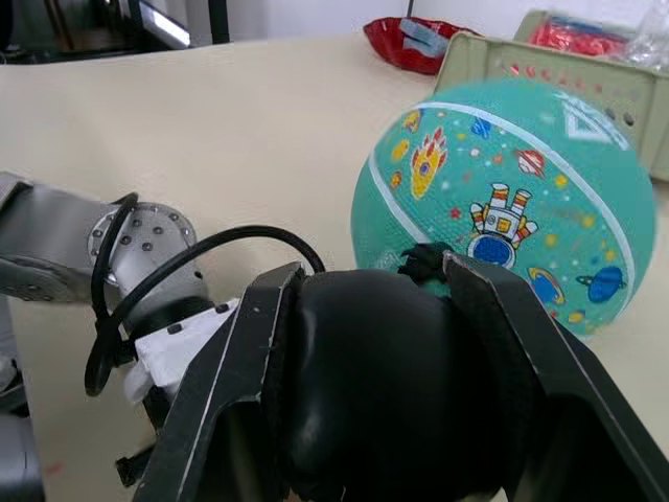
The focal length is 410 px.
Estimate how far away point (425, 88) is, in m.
0.66
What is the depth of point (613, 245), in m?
0.18
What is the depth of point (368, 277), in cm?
8.1
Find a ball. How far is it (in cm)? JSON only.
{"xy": [512, 173], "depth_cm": 18.3}
